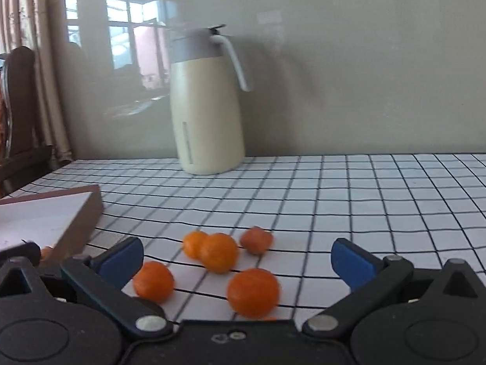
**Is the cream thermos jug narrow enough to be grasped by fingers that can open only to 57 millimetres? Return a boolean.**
False

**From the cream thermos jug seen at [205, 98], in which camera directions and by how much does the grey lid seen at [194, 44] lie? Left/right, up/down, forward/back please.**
Left: 20 millimetres, up: 97 millimetres and back: 25 millimetres

